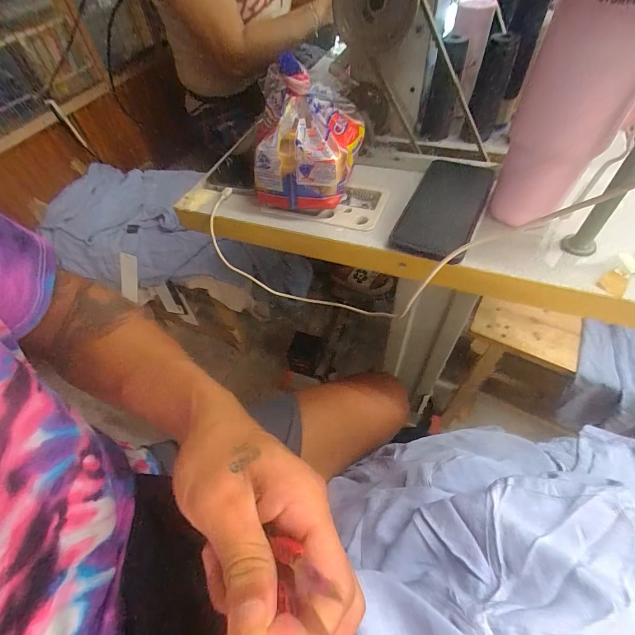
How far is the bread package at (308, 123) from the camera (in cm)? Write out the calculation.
Edge pixels: (292, 54), (293, 212)
True size parallel to the image plane ≈ 18.4 cm
Size in pixels = √((293 - 292)² + (212 - 54)²) = 158 px
Focal length ≈ 340 px
Depth = focal length · true size / size in pixels = 340 · 18.4 / 158 = 39.6 cm
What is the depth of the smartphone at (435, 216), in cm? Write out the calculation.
Edge pixels: (463, 163), (422, 257)
True size parallel to the image plane ≈ 12.3 cm
Size in pixels = √((463 - 422)² + (257 - 163)²) = 103 px
Depth = focal length · true size / size in pixels = 340 · 12.3 / 103 = 40.6 cm
